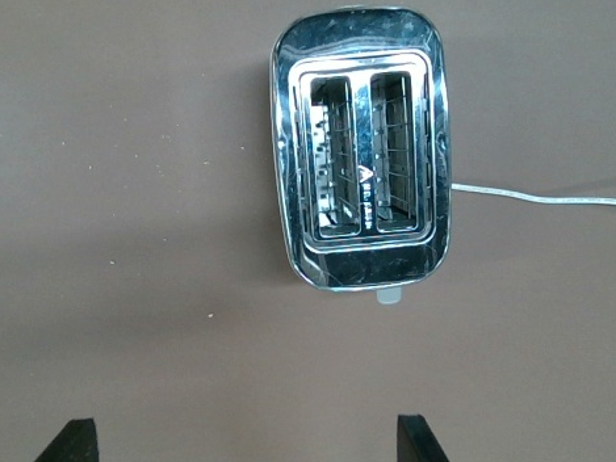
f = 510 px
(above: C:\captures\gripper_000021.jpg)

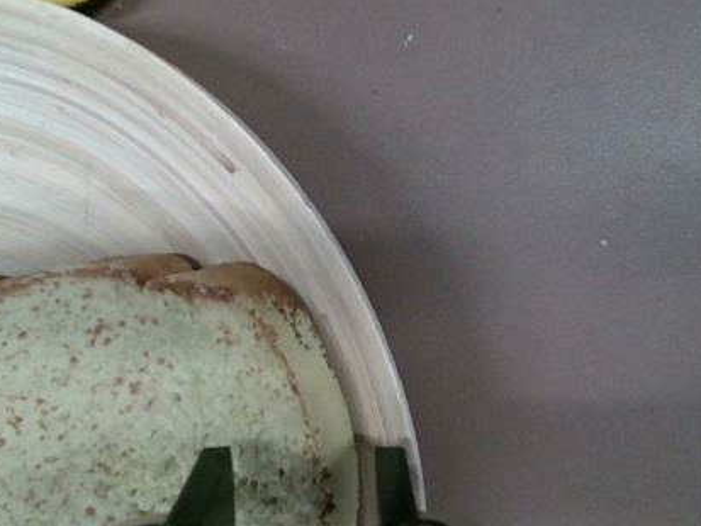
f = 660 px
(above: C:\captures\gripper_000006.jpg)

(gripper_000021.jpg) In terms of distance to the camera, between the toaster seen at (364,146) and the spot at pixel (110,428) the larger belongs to the spot at pixel (110,428).
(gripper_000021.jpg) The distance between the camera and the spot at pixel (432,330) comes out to 26.2 in.
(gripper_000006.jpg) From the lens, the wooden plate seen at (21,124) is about 7.2 in away.
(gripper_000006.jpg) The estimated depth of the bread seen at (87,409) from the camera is 6.9 in.
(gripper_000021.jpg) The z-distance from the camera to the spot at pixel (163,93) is 23.6 in.
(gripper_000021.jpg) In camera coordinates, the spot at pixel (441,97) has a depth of 17.7 in.
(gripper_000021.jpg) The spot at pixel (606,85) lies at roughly 24.7 in from the camera.
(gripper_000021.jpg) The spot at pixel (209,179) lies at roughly 24.3 in from the camera.
